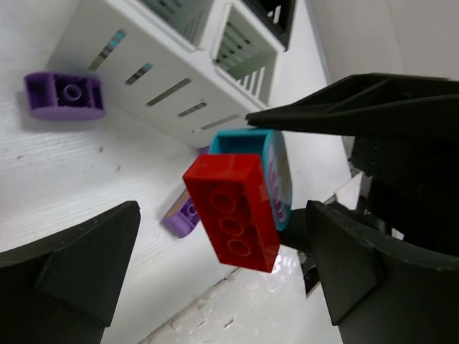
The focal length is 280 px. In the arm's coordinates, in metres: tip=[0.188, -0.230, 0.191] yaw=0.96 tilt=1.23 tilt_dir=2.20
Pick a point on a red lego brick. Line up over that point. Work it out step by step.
Red lego brick: pixel (225, 183)
Spot straight below the gripper: (220, 206)
Error right in the picture: about -0.018 m
Error up in the picture: about 0.007 m
Picture right, in the arm's axes = (cos(yaw), sin(yaw)) = (cos(0.96), sin(0.96)) = (0.574, 0.819)
Picture up, in the arm's axes = (-sin(yaw), cos(yaw)) = (-0.819, 0.574)
Move = error right * picture right + error up * picture up = -0.018 * (0.574, 0.819) + 0.007 * (-0.819, 0.574) = (-0.016, -0.011) m
Target = tip + move = (0.188, -0.230) + (-0.016, -0.011) = (0.172, -0.241) m
Distance to move = sqrt((-0.016)^2 + (-0.011)^2) = 0.019 m
Already lined up (within 0.02 m)? 0.019 < 0.02, so yes
